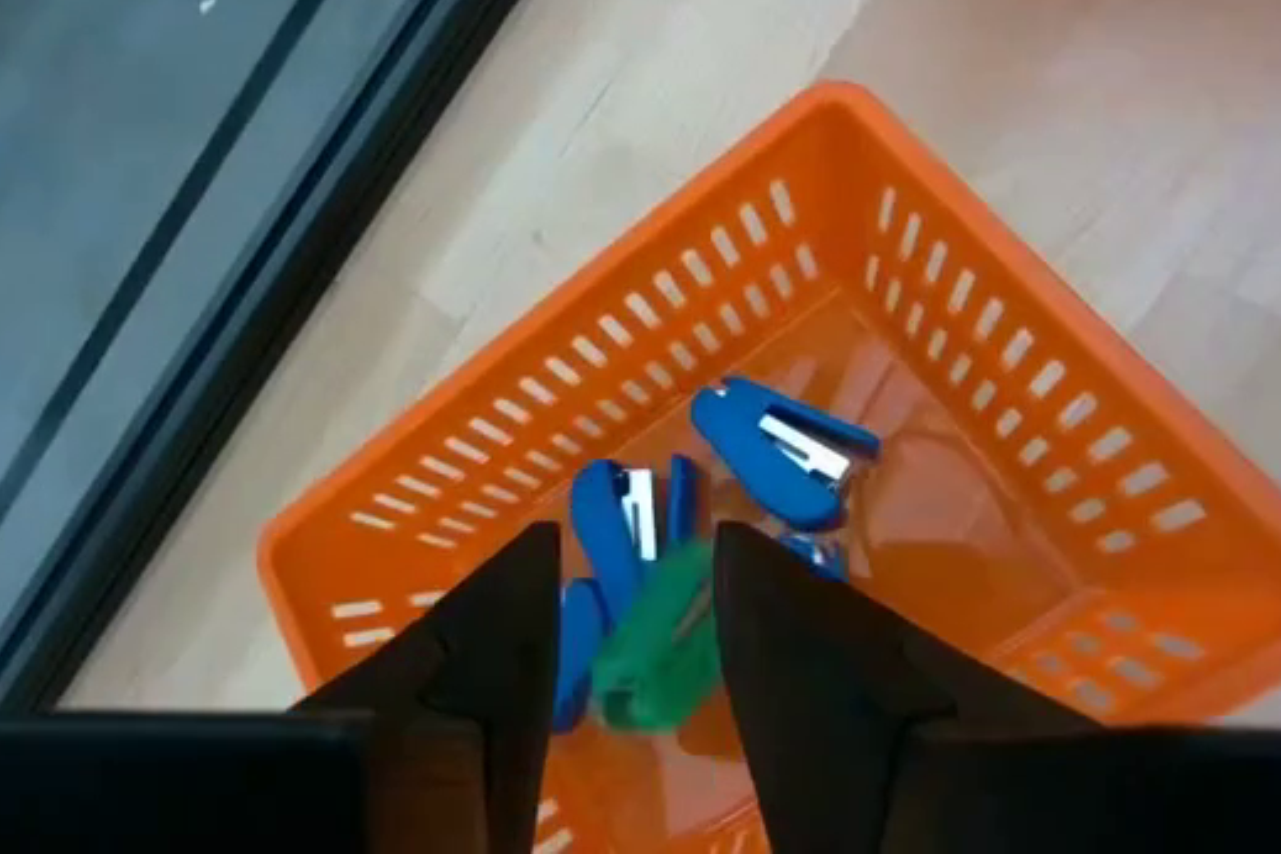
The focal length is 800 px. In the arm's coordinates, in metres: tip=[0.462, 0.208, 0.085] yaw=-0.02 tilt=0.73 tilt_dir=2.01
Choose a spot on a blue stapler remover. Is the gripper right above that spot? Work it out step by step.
Blue stapler remover: pixel (786, 447)
Going straight down, the gripper lands at: (744, 599)
Offset right in the picture ≈ 0.014 m
Offset up in the picture ≈ 0.031 m
Picture right, in the arm's axes = (cos(yaw), sin(yaw)) = (cos(-0.02), sin(-0.02)) = (1.000, -0.020)
Picture up, in the arm's axes = (-sin(yaw), cos(yaw)) = (0.020, 1.000)
Move = offset right * picture right + offset up * picture up = 0.014 * (1.000, -0.020) + 0.031 * (0.020, 1.000) = (0.015, 0.031) m
Target = tip + move = (0.462, 0.208) + (0.015, 0.031) = (0.477, 0.239) m
Distance to move = sqrt(0.015^2 + 0.031^2) = 0.034 m
Lined up (within 0.02 m)? 0.034 >= 0.02, so no
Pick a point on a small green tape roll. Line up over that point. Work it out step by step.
Small green tape roll: pixel (660, 667)
Going straight down, the gripper lands at: (744, 599)
Offset right in the picture ≈ -0.015 m
Offset up in the picture ≈ -0.014 m
Picture right, in the arm's axes = (cos(yaw), sin(yaw)) = (cos(-0.02), sin(-0.02)) = (1.000, -0.020)
Picture up, in the arm's axes = (-sin(yaw), cos(yaw)) = (0.020, 1.000)
Move = offset right * picture right + offset up * picture up = -0.015 * (1.000, -0.020) + (-0.014) * (0.020, 1.000) = (-0.015, -0.014) m
Target = tip + move = (0.462, 0.208) + (-0.015, -0.014) = (0.447, 0.194) m
Distance to move = sqrt((-0.015)^2 + (-0.014)^2) = 0.021 m
Lined up before the move (within 0.02 m)? 0.021 >= 0.02, so no
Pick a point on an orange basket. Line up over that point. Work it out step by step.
Orange basket: pixel (1077, 534)
Going straight down, the gripper lands at: (744, 599)
Offset right in the picture ≈ 0.068 m
Offset up in the picture ≈ 0.010 m
Picture right, in the arm's axes = (cos(yaw), sin(yaw)) = (cos(-0.02), sin(-0.02)) = (1.000, -0.020)
Picture up, in the arm's axes = (-sin(yaw), cos(yaw)) = (0.020, 1.000)
Move = offset right * picture right + offset up * picture up = 0.068 * (1.000, -0.020) + 0.010 * (0.020, 1.000) = (0.068, 0.009) m
Target = tip + move = (0.462, 0.208) + (0.068, 0.009) = (0.530, 0.217) m
Distance to move = sqrt(0.068^2 + 0.009^2) = 0.069 m
Lined up before the move (within 0.02 m)? 0.069 >= 0.02, so no
